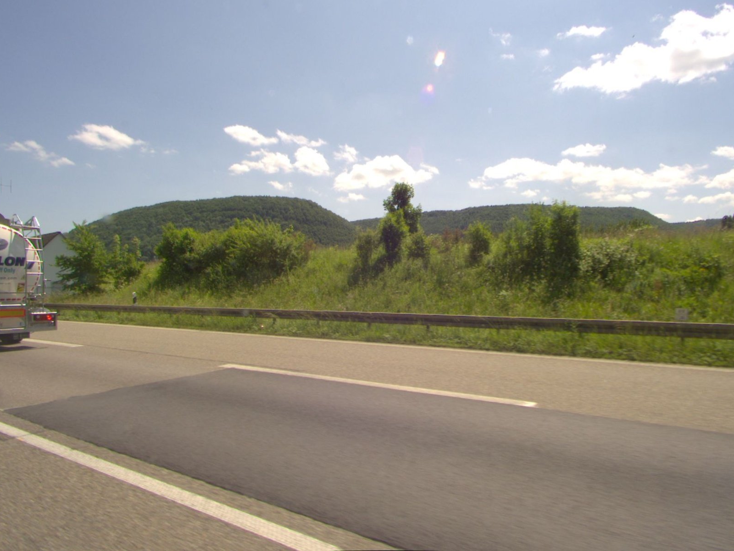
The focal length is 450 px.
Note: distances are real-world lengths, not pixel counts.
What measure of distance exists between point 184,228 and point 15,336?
1772cm

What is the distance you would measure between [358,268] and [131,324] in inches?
389

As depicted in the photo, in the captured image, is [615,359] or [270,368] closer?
[270,368]

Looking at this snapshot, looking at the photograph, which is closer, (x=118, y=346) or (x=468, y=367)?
(x=468, y=367)

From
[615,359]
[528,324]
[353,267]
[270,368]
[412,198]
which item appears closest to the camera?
[270,368]

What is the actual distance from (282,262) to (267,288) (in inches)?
62.8

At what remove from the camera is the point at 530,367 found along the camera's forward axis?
8577 millimetres

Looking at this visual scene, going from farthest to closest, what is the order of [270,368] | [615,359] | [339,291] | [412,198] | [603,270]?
[412,198] > [339,291] > [603,270] > [615,359] > [270,368]

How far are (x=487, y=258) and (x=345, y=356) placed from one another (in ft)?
29.5

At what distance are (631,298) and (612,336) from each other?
4.01 meters

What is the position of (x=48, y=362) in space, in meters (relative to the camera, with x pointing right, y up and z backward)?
(-6.59, -1.74, -9.57)

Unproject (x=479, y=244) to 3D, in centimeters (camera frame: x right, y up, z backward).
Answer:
(452, 121, -1797)

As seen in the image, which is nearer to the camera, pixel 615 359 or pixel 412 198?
pixel 615 359

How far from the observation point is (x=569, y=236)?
1530 cm

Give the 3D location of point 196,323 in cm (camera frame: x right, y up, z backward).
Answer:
(-656, -176, -1760)

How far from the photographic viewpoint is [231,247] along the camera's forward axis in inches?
1000

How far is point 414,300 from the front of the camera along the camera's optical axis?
16.7 metres

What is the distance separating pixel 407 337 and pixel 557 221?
694cm

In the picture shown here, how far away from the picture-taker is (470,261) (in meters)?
18.1

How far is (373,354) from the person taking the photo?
10.4 meters

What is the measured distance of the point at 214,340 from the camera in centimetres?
1339

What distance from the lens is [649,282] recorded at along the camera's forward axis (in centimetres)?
1330

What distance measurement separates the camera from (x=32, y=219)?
11.9 m
